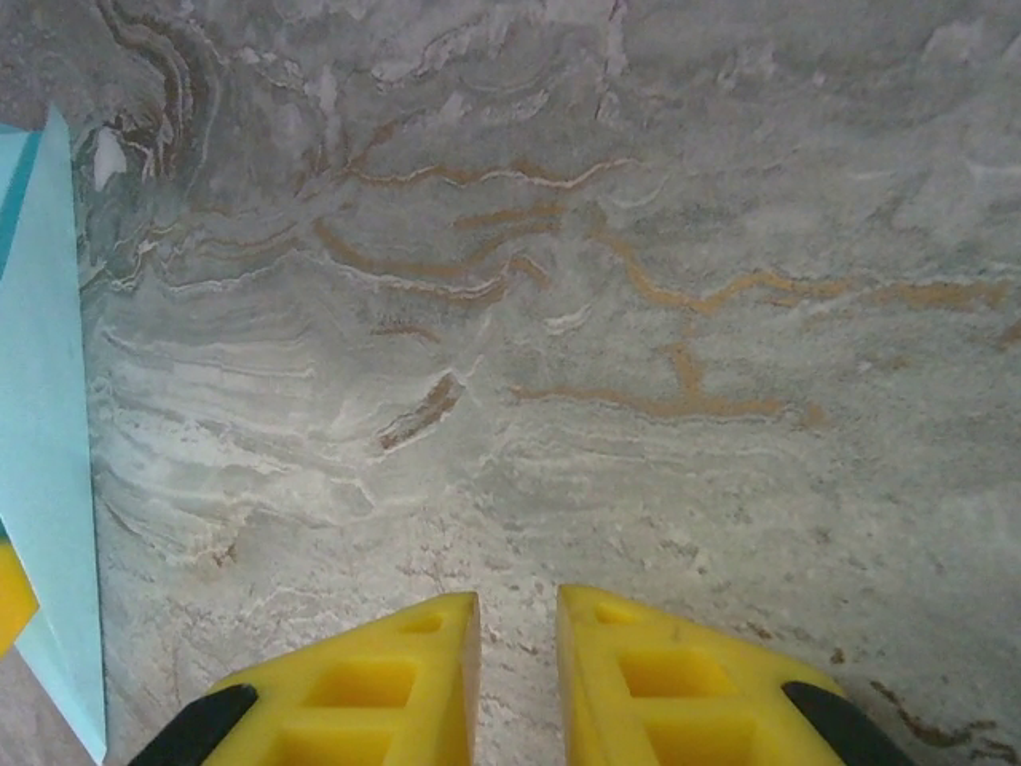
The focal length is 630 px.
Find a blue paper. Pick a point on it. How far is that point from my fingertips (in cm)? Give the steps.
Where the fingertips would meet: at (519, 619), depth ≈ 9.3 cm
Blue paper: at (43, 423), depth ≈ 19.3 cm
Forward = object depth - fingertip depth = 19.3 - 9.3 = 10.0 cm
Right of the fingertips ≈ -14.8 cm
Down from the fingertips ≈ -2.3 cm
Straight-line distance = √(forward² + right² + down²) = √(10.0² + (-14.8)² + (-2.3)²) = 18.0 cm
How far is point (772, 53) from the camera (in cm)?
8.0
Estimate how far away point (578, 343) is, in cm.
9.9
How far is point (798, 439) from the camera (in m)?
0.080
